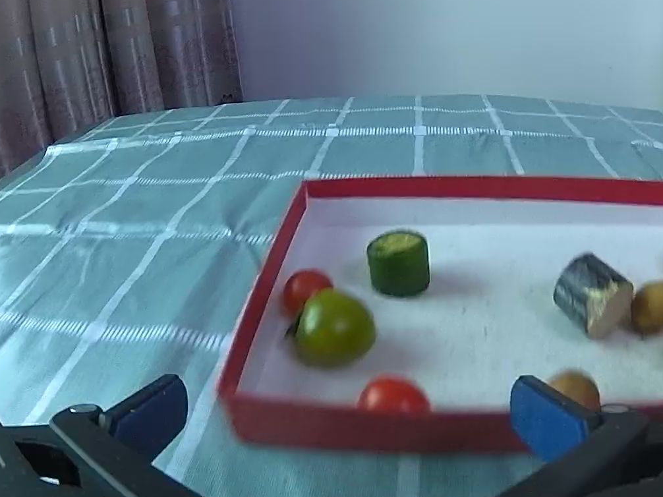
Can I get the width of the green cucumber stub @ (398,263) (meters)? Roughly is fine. About 0.03 m.
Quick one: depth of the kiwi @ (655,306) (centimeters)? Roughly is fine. About 21 cm.
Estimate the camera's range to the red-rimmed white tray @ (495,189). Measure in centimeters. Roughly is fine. About 31 cm.
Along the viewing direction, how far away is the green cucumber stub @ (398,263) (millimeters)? About 250 mm.
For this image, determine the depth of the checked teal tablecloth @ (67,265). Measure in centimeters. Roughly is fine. About 32 cm.
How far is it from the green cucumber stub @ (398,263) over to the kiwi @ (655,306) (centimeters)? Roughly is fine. About 14 cm.
